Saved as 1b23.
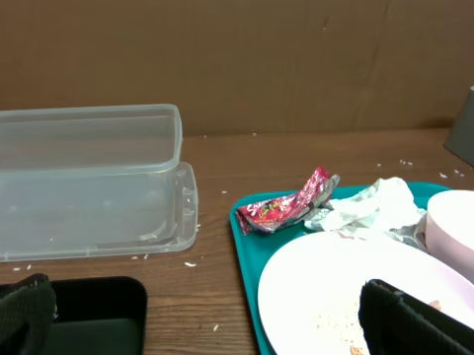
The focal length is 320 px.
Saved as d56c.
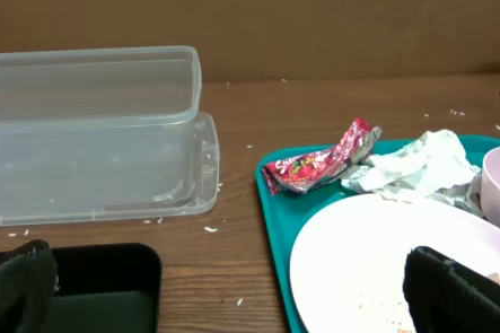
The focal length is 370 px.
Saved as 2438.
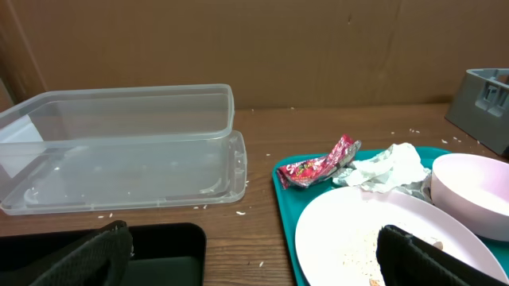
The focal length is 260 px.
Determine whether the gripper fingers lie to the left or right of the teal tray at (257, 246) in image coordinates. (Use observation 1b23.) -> left
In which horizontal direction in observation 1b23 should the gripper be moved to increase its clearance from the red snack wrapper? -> left
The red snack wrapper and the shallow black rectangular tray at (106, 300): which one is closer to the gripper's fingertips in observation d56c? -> shallow black rectangular tray
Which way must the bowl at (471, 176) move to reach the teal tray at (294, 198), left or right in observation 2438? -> left
